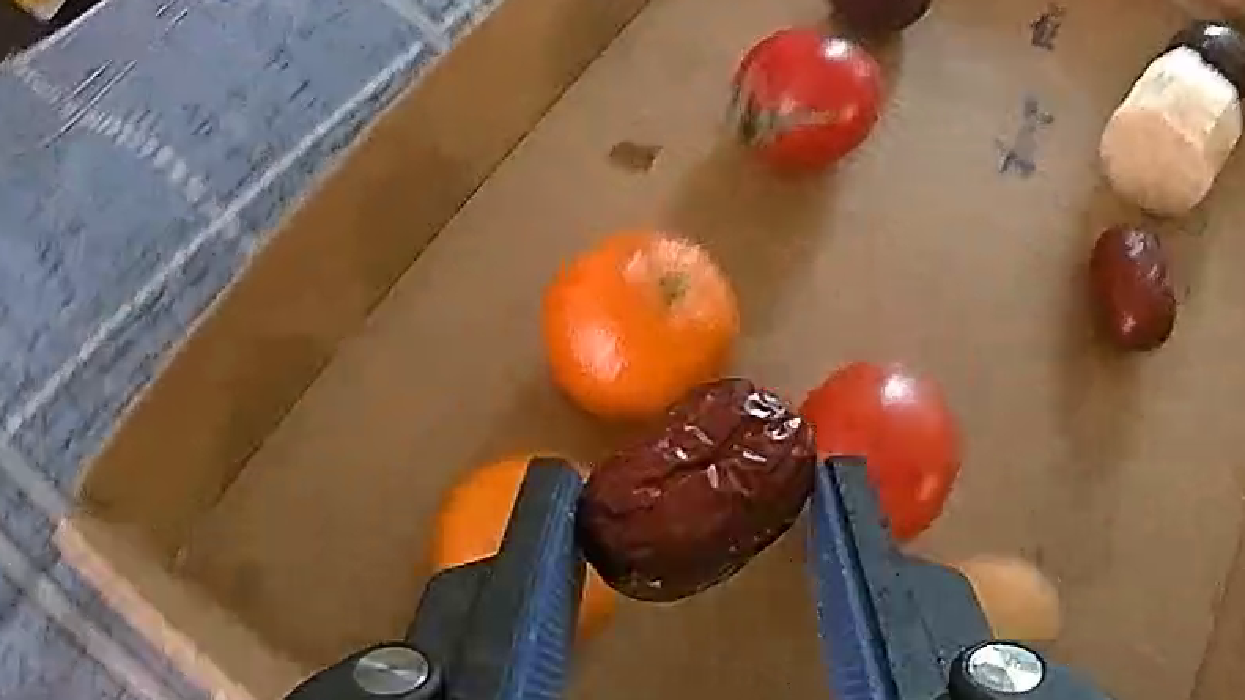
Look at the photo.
(1) Flicking between left and right images of a stereo camera here, which would appear to jump more: the wrinkled red date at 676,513 or the red tomato at 885,414?
Solution: The wrinkled red date.
(2) Which would be the incorrect pick if the instruction was 'take the one on the right in this view', the red tomato at 885,414 or the wrinkled red date?
Solution: The wrinkled red date.
(3) From the camera's viewpoint, would 'go left of the red tomato at 885,414' be a good hint for finding the wrinkled red date?
Solution: Yes.
